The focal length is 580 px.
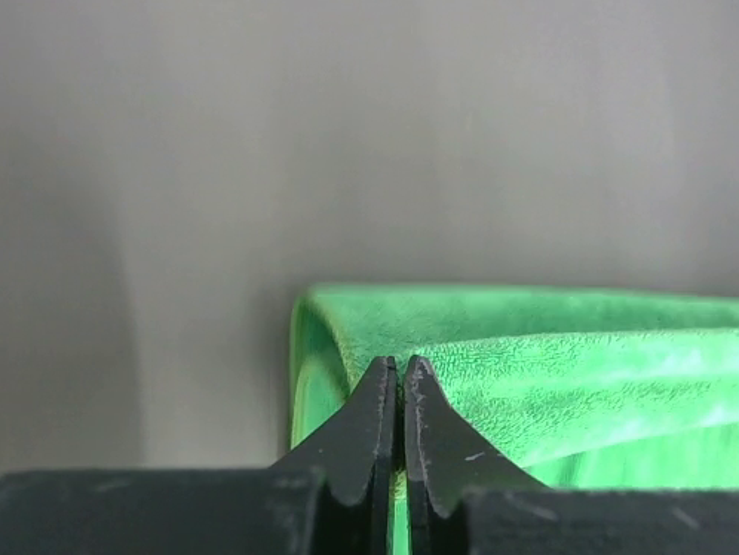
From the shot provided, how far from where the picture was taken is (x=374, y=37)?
24.3cm

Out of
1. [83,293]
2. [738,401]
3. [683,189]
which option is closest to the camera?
[83,293]

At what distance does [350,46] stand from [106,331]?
0.143m

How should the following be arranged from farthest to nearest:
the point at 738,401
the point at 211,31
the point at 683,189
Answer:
1. the point at 683,189
2. the point at 738,401
3. the point at 211,31

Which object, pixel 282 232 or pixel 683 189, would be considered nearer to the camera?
pixel 282 232

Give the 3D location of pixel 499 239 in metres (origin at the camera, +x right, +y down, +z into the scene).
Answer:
(0.059, -0.017, 0.261)

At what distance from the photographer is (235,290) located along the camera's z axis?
209mm

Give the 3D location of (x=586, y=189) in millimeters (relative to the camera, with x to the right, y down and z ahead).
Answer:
(109, -44, 287)

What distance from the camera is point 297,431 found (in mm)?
204

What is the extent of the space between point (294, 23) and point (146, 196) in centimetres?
9.0

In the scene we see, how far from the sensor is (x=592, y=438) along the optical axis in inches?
8.75

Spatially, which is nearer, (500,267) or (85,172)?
(85,172)

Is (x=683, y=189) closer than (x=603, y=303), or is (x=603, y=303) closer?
(x=603, y=303)

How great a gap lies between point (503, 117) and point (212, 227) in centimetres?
14.3

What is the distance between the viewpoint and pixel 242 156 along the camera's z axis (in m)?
0.215

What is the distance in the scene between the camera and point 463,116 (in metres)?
0.258

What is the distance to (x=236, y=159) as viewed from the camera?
0.702ft

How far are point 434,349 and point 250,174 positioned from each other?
3.71 inches

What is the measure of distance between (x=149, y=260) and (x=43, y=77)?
6.5cm

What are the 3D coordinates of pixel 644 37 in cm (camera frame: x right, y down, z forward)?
(15.2, -13.3, 31.6)

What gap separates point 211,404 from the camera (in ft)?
0.663

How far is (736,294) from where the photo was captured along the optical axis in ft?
1.094

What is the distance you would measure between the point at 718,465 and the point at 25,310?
330 millimetres
